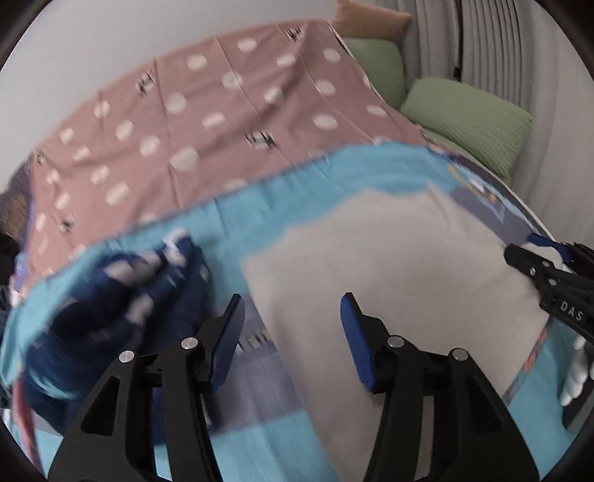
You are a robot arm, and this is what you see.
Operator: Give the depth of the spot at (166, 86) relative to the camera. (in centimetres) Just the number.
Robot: 55.8
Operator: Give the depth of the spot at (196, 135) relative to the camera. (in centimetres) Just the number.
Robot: 52.9
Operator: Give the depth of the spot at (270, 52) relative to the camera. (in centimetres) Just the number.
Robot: 61.6
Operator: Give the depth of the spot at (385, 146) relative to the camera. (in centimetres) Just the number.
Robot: 43.7
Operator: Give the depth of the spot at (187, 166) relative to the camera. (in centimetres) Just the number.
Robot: 46.0
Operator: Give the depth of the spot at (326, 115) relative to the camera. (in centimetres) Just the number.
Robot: 60.2
